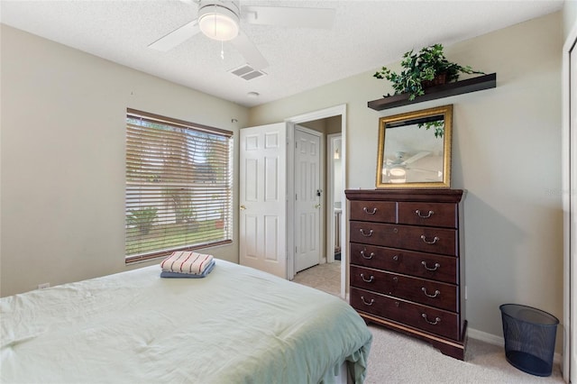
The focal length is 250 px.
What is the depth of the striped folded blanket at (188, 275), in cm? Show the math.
Endpoints: (160, 276), (215, 265)
Physical size: about 38.5 cm
Size in pixels = sqrt((215 - 160)^2 + (276 - 265)^2) = 56 px
Depth = focal length * physical size / size in pixels = 250 * 38.5 / 56 = 171.9 cm
